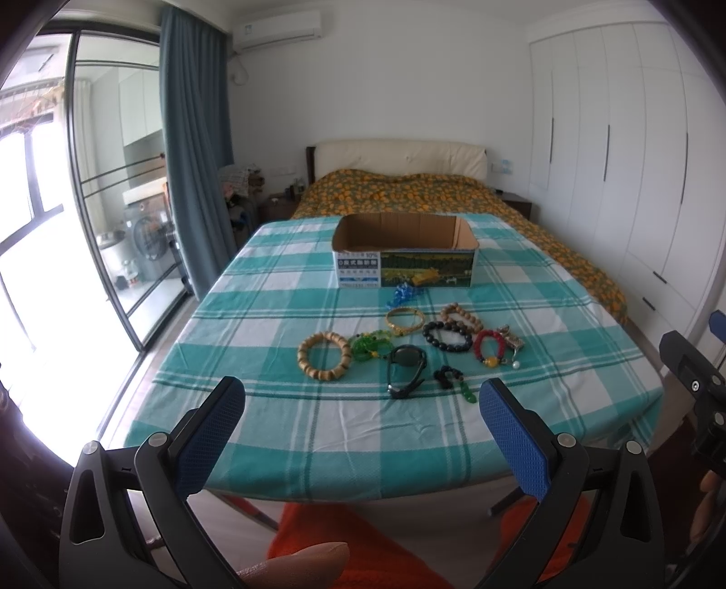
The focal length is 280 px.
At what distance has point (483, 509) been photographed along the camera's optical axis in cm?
70.7

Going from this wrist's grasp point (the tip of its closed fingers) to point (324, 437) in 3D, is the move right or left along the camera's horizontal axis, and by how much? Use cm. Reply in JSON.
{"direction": "left", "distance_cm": 4.1}

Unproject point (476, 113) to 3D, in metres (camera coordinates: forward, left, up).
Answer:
(2.172, -1.157, 1.861)

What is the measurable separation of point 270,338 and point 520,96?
3.285 metres

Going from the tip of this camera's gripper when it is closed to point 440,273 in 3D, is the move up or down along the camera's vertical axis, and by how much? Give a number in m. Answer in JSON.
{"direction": "up", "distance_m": 0.085}

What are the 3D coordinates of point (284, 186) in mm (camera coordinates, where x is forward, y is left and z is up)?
(2594, 763, 1146)

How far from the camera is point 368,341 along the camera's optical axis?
0.414 m

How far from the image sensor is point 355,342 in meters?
0.411

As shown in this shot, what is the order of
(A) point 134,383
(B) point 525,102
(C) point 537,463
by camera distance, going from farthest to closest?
(B) point 525,102, (A) point 134,383, (C) point 537,463

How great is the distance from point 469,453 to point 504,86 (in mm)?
3232

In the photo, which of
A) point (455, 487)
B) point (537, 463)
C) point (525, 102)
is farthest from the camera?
point (525, 102)

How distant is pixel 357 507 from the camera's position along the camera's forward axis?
761mm

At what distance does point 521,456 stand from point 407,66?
296.1 cm

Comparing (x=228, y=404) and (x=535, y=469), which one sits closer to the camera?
(x=535, y=469)

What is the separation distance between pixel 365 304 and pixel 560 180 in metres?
2.686

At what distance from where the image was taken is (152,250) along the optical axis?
6.689 feet

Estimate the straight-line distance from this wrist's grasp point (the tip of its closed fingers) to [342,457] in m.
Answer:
0.196

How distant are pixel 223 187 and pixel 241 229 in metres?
0.420

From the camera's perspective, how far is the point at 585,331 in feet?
1.306

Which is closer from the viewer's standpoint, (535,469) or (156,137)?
(535,469)

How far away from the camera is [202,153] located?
1575mm

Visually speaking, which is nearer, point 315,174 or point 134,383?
point 134,383

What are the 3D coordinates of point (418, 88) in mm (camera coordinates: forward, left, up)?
(2067, -553, 2014)

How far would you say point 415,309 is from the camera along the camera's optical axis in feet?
1.578

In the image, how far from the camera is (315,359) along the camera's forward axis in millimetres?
401

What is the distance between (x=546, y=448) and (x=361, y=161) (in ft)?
8.525

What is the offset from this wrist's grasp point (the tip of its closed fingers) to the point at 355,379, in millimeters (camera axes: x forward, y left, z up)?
(236, 6, -73)
